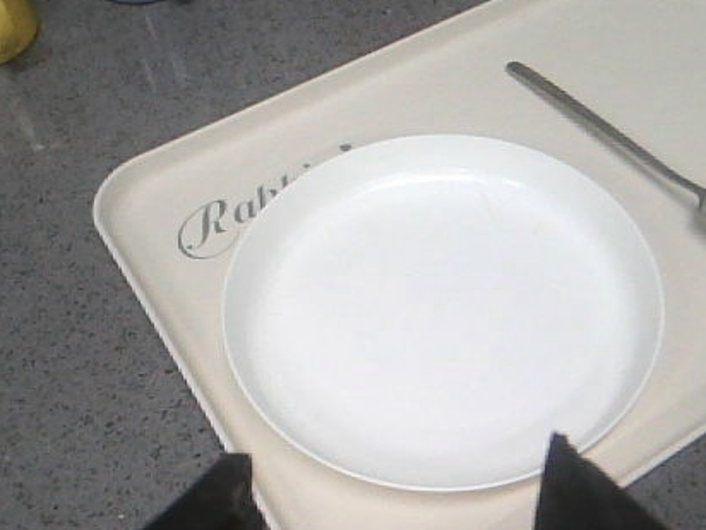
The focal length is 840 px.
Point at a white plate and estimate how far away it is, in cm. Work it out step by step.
Pixel: (442, 302)
Endpoints: (223, 313), (662, 313)
Size in the image = 662 - 223 = 439 px
Real size ≈ 18.2 cm
Distance from the camera = focal length * real size / size in the image = 840 * 18.2 / 439 = 34.8 cm
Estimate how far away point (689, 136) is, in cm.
42.3
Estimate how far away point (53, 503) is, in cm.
32.6
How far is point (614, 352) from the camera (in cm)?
34.7
